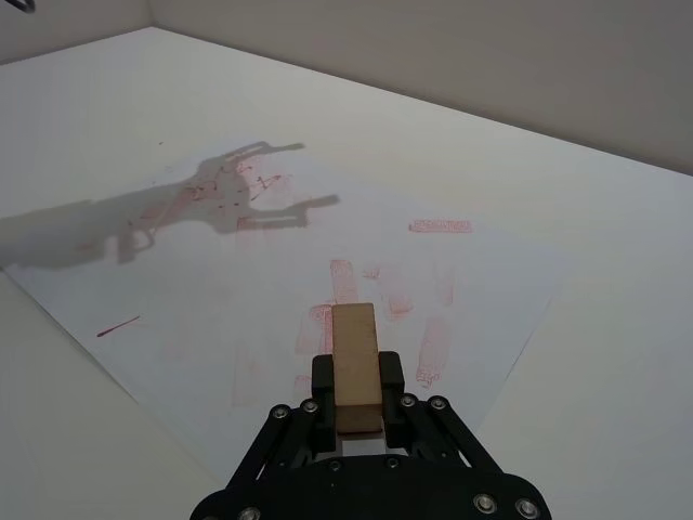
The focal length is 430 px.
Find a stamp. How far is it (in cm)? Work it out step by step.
Location: (354, 347)
Opposite edges: (332, 370), (380, 367)
Size in the image = √((380 − 332)² + (370 − 367)²) = 48 px
Physical size ≈ 1.8 cm
Distance = focal length × physical size / size in the image = 430 × 1.8 / 48 = 16.1 cm
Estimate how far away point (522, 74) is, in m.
0.36
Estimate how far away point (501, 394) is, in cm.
18.3
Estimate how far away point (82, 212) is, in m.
0.30
